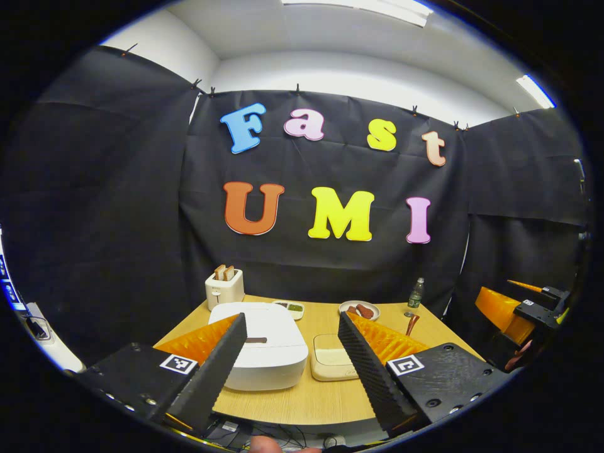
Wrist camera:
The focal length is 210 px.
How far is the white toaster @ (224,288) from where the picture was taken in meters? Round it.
0.68 metres.
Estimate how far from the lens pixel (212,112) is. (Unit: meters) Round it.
0.92 metres.
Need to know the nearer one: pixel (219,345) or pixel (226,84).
Pixel (219,345).
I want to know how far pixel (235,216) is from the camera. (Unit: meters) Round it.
0.99 metres.
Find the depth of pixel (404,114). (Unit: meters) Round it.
0.95 metres.
